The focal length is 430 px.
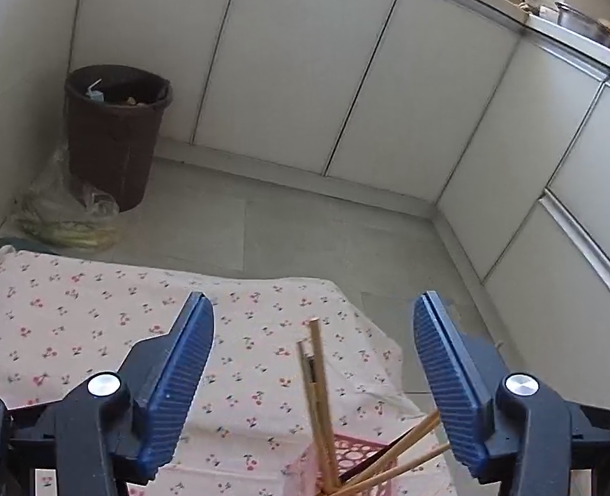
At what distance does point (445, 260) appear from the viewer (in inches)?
52.03

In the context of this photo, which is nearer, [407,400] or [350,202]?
[407,400]

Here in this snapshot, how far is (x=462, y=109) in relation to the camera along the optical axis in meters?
1.18

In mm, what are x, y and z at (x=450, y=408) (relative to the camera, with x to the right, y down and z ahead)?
(32, 37, 89)

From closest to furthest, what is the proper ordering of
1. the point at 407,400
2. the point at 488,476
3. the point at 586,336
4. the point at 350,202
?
the point at 488,476, the point at 407,400, the point at 586,336, the point at 350,202

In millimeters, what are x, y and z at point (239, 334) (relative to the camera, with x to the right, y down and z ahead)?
(-81, 107, 521)

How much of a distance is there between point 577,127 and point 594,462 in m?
1.00

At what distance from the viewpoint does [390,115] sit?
118.0cm

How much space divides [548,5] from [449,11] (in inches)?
24.26

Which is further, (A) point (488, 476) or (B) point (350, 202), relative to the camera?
(B) point (350, 202)

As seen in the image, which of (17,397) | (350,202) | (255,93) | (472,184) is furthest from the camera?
(350,202)

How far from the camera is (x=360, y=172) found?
4.283 feet

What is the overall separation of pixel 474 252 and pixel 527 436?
119.1cm

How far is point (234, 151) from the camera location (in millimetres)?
1215

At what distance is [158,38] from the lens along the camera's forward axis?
37.93 inches

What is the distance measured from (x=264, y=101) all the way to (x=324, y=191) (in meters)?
0.35

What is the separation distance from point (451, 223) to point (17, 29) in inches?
50.54

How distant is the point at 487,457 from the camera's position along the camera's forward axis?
0.222 feet

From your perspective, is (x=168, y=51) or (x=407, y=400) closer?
(x=407, y=400)

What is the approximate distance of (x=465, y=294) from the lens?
1.22m

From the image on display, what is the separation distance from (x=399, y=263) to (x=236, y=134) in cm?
59.7

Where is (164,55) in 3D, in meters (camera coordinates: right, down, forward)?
(-0.370, -0.489, 0.995)

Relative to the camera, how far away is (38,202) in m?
0.85
